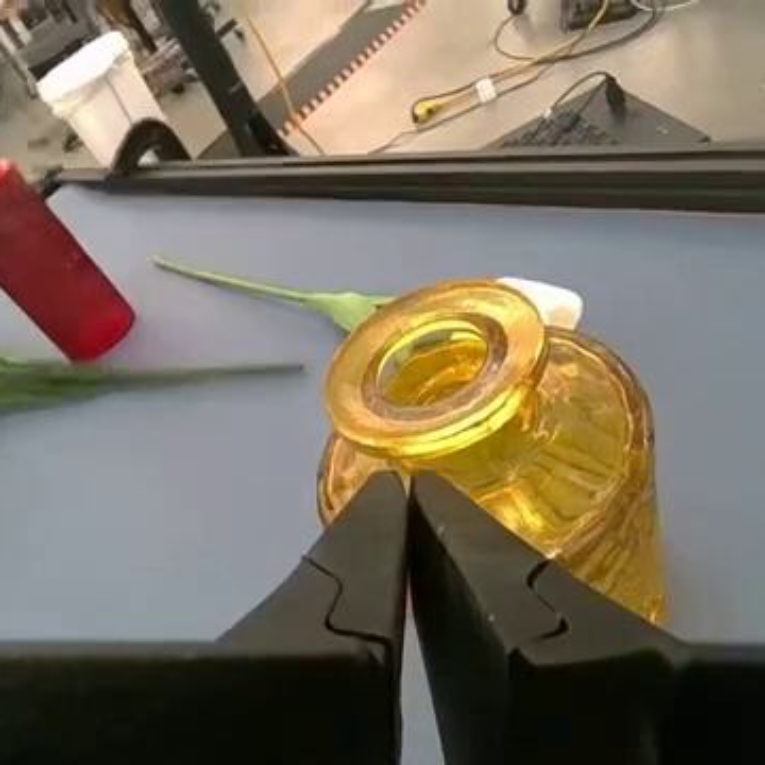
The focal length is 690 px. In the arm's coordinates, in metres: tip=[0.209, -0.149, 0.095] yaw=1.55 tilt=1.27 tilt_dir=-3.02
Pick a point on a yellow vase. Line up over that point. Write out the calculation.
Yellow vase: pixel (483, 396)
Where the gripper would land: (560, 739)
Offset right in the picture ≈ 0.015 m, after correcting for the viewing angle (in raw pixels, the point is left of the landing spot)
Offset up in the picture ≈ 0.020 m
Picture right, in the arm's axes = (cos(yaw), sin(yaw)) = (cos(1.55), sin(1.55)) = (0.021, 1.000)
Picture up, in the arm's axes = (-sin(yaw), cos(yaw)) = (-1.000, 0.021)
Move = offset right × picture right + offset up × picture up = 0.015 × (0.021, 1.000) + 0.020 × (-1.000, 0.021) = (-0.020, 0.015) m
New position = tip + move = (0.209, -0.149) + (-0.020, 0.015) = (0.189, -0.134) m
Length of the move = √((-0.020)² + 0.015²) = 0.025 m
Lined up to begin with (within 0.02 m)? 0.025 ≥ 0.02, so no
